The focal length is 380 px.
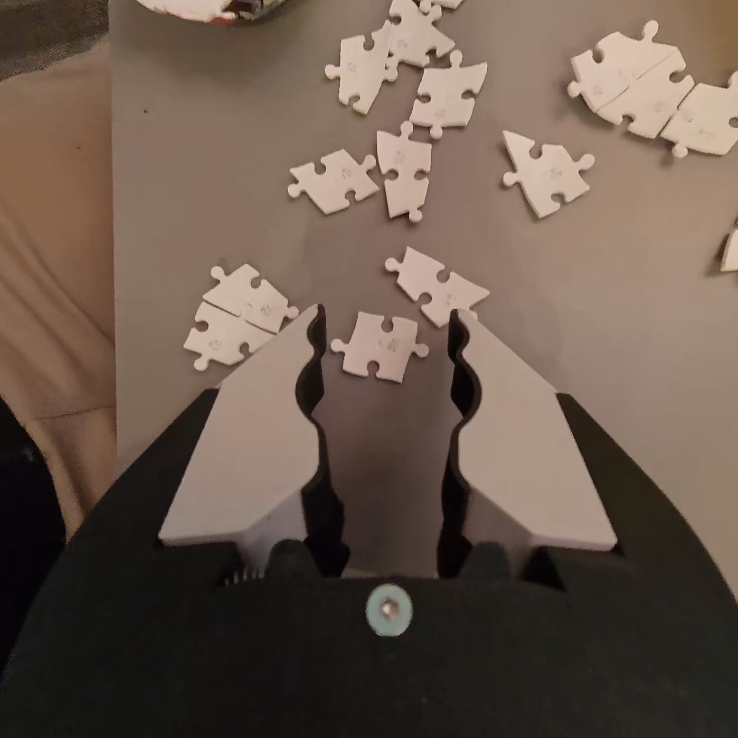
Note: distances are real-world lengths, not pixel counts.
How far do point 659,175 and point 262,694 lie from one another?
8.04 inches

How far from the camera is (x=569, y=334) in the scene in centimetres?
15.3

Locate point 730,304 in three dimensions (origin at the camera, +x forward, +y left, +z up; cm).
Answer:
(14.2, -14.3, 2.6)

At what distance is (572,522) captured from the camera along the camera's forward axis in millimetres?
64

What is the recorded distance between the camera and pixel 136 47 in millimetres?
198

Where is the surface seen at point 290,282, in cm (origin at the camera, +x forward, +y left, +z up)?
(17.7, 3.5, 4.1)

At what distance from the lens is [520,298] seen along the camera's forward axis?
158 millimetres

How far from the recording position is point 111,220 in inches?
9.76

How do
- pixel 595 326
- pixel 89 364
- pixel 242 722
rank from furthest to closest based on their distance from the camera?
pixel 89 364 > pixel 595 326 > pixel 242 722

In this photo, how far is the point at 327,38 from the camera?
17.8cm

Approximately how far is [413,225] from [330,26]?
11.0 centimetres

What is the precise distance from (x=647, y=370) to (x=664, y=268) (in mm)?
42

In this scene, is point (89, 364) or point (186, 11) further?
point (89, 364)

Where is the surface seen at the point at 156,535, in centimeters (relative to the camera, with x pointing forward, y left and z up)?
(6.5, 3.4, -2.6)

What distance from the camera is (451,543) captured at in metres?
0.159

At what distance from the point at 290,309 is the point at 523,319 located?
102mm

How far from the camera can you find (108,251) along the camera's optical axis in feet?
0.815

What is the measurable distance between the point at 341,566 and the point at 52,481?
0.172 meters

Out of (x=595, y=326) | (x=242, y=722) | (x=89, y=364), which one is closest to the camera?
(x=242, y=722)

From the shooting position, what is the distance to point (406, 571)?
6.42 inches

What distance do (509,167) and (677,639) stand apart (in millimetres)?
167

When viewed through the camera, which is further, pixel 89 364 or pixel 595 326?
pixel 89 364

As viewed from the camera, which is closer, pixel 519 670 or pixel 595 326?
pixel 519 670
